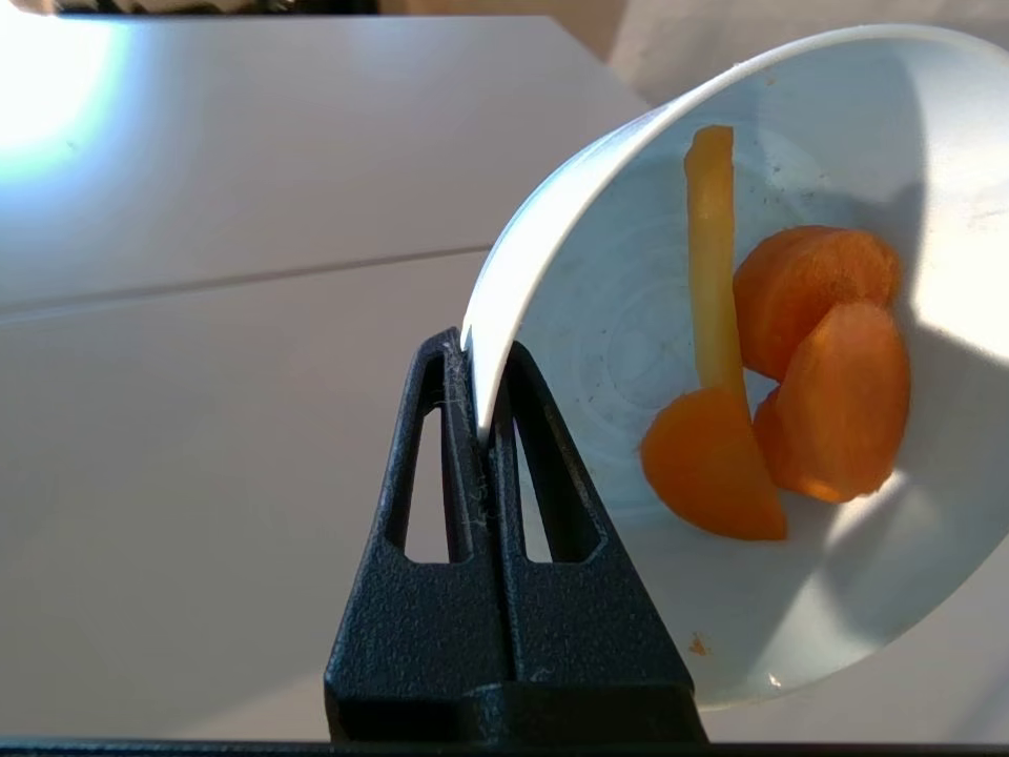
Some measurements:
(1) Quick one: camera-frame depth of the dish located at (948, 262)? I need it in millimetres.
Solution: Around 162 mm.
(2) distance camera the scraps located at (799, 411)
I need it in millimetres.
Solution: Around 167 mm.
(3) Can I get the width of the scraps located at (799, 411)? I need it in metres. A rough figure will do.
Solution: Around 0.03 m.
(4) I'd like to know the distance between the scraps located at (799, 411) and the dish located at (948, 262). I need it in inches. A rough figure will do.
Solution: Around 2 in.
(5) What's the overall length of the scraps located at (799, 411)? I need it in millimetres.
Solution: Around 50 mm.
